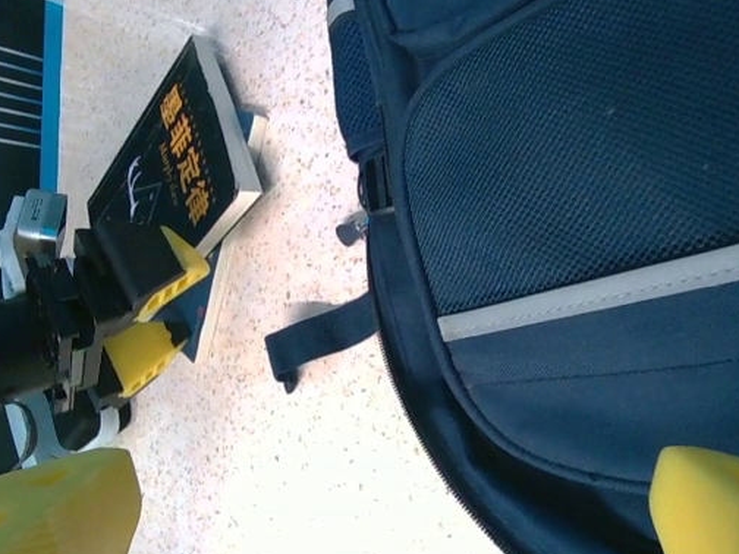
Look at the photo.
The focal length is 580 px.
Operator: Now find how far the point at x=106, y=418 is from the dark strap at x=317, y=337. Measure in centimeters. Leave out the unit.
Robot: 25.3
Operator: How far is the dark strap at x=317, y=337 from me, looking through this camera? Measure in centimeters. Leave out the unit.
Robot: 33.1
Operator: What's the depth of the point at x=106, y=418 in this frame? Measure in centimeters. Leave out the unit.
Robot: 47.9
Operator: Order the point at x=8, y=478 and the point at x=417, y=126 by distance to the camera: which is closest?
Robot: point at x=8, y=478
